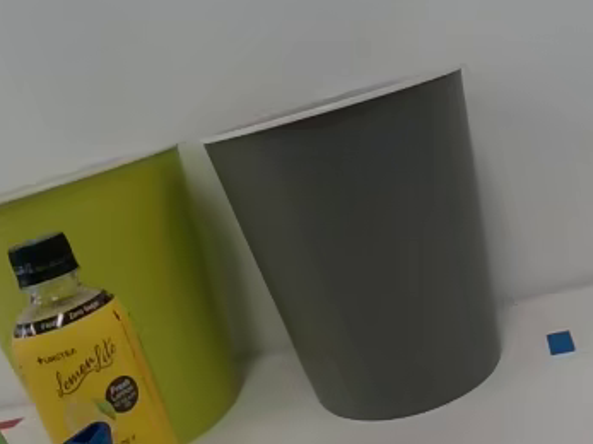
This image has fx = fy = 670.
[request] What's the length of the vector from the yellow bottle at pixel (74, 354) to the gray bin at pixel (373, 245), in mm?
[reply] They're about 194 mm apart.
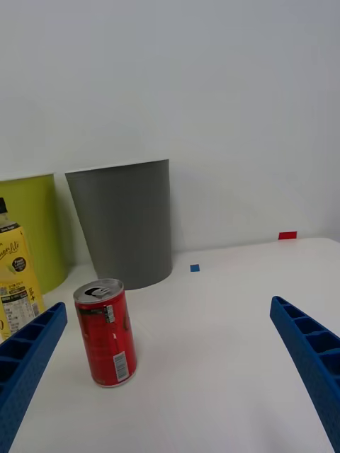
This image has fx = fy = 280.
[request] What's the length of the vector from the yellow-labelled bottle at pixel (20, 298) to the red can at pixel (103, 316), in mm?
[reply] They're about 170 mm apart.
